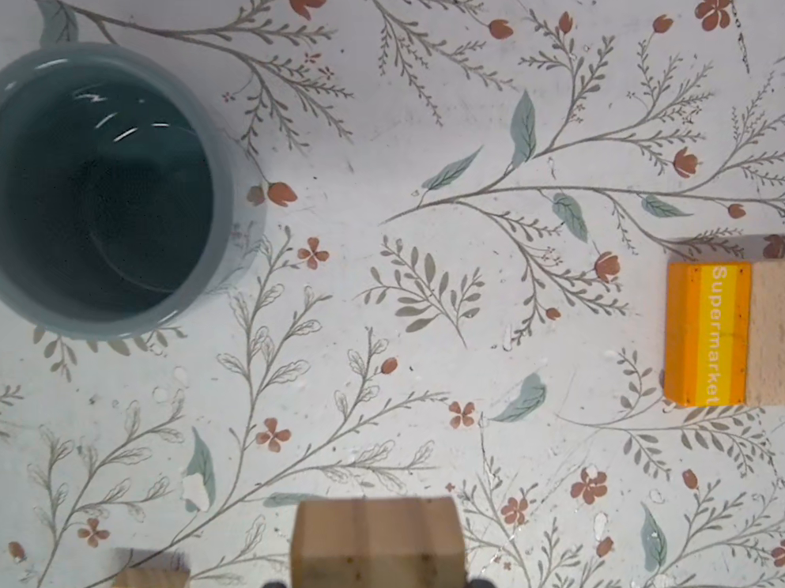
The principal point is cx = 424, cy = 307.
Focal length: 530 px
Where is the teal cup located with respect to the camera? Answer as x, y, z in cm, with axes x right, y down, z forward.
[-11.2, -3.8, 21.1]
